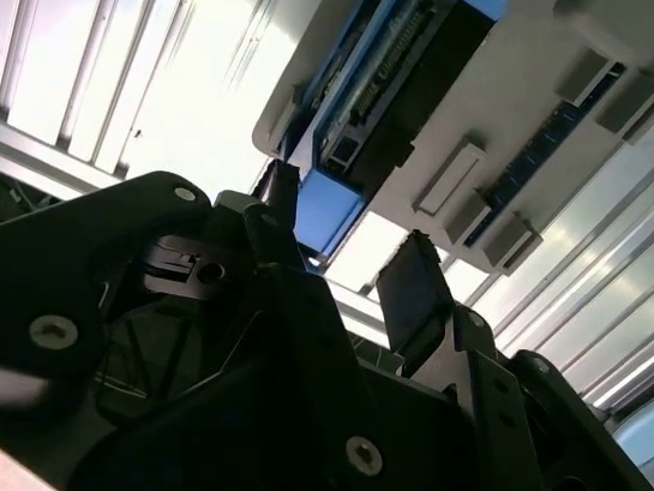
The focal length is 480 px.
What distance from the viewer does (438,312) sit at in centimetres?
12.4

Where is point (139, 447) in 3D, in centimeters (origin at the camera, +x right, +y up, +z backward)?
(-2.4, -2.6, -5.9)

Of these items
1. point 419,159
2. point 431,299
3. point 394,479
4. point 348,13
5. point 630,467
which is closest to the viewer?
point 394,479

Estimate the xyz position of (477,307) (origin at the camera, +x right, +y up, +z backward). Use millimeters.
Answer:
(121, -51, -388)

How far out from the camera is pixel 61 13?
0.271 meters

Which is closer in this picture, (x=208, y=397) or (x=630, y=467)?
(x=208, y=397)

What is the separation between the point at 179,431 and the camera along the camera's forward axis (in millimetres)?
64

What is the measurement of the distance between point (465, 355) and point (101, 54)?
0.927 feet

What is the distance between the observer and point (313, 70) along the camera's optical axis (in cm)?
28.7

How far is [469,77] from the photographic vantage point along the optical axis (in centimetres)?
28.7

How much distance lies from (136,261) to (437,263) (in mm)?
86

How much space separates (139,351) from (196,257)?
122.4cm

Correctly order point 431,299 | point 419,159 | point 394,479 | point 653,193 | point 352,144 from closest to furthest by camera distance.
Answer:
point 394,479 < point 431,299 < point 352,144 < point 419,159 < point 653,193

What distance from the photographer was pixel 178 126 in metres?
0.307

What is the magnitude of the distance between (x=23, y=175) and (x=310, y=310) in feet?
1.039

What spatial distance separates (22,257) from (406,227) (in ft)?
0.951

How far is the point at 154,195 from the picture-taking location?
9.7cm

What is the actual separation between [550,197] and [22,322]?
0.337m

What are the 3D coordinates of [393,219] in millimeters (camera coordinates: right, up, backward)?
(46, 18, -337)

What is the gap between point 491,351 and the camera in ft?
0.369

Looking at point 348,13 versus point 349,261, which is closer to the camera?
point 348,13

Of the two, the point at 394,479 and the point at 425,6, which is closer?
the point at 394,479

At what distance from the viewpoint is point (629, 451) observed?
432 mm
